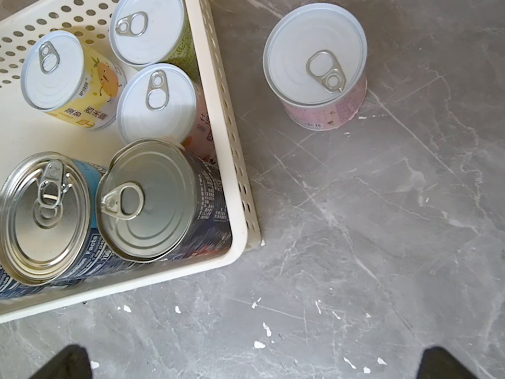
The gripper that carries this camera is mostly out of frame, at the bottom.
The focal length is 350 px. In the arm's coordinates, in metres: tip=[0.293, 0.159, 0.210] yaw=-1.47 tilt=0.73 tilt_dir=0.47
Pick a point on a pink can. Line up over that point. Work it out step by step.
Pink can: at (317, 66)
Going straight down, the gripper lands at: (322, 284)
Error right in the picture ≈ 0.008 m
Error up in the picture ≈ 0.148 m
Picture right, in the arm's axes = (cos(yaw), sin(yaw)) = (cos(-1.47), sin(-1.47)) = (0.101, -0.995)
Picture up, in the arm's axes = (-sin(yaw), cos(yaw)) = (0.995, 0.101)
Move = error right · picture right + error up · picture up = 0.008 · (0.101, -0.995) + 0.148 · (0.995, 0.101) = (0.148, 0.007) m
New position = tip + move = (0.293, 0.159) + (0.148, 0.007) = (0.441, 0.166) m
Distance to move = √(0.148² + 0.007²) = 0.148 m
Lined up before the move (within 0.02 m)? 0.148 ≥ 0.02, so no
